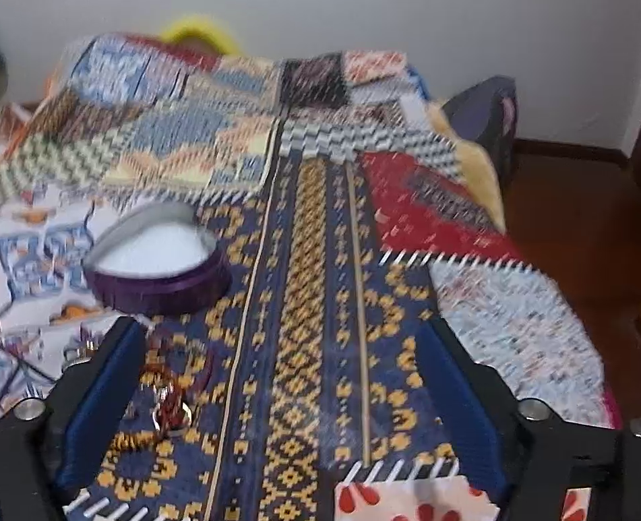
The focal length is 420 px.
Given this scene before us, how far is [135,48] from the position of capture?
0.664 metres

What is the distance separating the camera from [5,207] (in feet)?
0.976

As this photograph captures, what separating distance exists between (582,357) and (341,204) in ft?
0.747

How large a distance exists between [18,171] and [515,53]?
1.702m

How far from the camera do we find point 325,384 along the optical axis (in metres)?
0.216

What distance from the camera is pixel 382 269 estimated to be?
0.287 meters

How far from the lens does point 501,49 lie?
1393 mm

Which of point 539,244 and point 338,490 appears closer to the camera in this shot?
point 338,490

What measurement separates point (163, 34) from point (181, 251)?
54.45 inches

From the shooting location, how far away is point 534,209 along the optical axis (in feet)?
4.732

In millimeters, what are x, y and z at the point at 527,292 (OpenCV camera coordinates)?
(154, 27, 283)

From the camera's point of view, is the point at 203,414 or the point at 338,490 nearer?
the point at 338,490

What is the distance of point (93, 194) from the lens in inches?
14.04

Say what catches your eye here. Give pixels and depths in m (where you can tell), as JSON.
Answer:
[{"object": "box", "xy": [156, 265]}, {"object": "wooden floor", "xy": [573, 211], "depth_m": 1.462}]

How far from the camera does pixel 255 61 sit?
0.826 m

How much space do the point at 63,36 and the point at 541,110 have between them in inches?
80.79

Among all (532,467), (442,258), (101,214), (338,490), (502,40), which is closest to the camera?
(532,467)

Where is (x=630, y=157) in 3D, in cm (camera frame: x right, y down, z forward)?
(160.5, -46.4, 164.7)
